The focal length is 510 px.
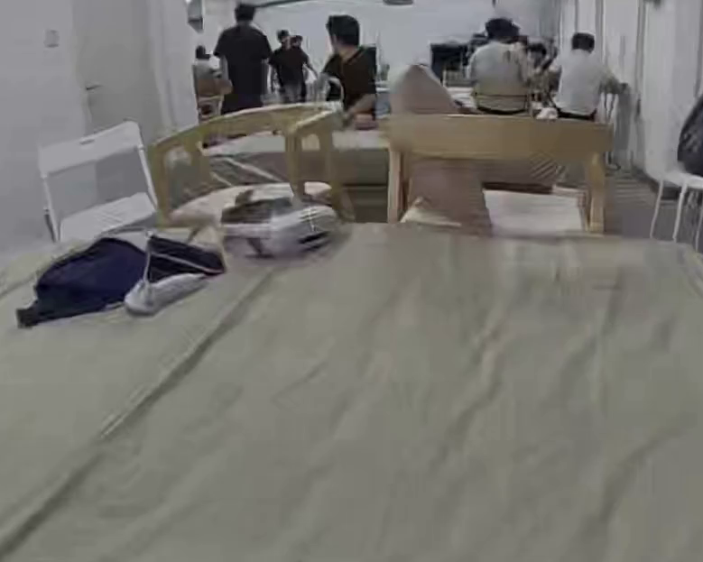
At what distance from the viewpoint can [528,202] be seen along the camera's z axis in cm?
136.4

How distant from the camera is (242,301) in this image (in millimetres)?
803

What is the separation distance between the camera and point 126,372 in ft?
2.101

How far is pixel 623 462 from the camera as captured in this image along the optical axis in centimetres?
40.6

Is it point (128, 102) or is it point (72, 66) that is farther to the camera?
point (128, 102)

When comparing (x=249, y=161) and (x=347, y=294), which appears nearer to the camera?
(x=347, y=294)

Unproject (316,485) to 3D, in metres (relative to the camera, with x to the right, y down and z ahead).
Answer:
(-0.034, 0.177, 0.424)

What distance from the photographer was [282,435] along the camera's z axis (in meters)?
0.494

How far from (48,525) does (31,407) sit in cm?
24.2

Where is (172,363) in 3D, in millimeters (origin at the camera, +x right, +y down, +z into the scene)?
(-237, 100, 648)

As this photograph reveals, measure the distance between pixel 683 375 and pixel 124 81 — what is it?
12.142 ft

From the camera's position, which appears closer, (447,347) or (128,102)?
(447,347)

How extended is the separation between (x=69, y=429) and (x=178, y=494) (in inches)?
8.02

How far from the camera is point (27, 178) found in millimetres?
2450

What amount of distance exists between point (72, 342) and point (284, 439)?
0.463 m

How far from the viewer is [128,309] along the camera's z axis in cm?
83.7

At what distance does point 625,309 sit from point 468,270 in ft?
0.900

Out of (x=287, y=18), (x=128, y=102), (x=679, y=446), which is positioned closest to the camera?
(x=679, y=446)

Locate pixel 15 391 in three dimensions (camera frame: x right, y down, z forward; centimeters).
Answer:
(-48.4, 13.1, 62.9)

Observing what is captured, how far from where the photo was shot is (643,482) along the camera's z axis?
378 mm

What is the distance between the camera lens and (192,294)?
0.865m

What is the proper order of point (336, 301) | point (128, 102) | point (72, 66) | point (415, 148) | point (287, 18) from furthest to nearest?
1. point (287, 18)
2. point (128, 102)
3. point (72, 66)
4. point (415, 148)
5. point (336, 301)

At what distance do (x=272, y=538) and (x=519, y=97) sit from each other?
455.9cm
